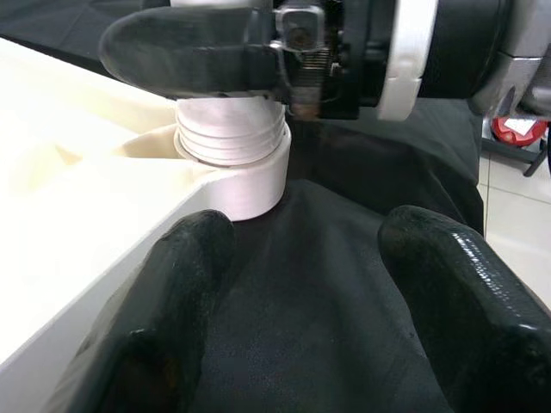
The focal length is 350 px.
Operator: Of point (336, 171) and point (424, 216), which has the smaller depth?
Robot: point (424, 216)
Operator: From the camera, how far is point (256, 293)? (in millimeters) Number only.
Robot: 136
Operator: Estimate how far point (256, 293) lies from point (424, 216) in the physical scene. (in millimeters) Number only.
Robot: 75
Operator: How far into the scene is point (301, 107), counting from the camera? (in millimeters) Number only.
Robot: 106
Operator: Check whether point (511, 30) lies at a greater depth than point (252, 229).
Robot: No.
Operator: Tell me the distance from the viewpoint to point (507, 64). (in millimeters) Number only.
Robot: 94
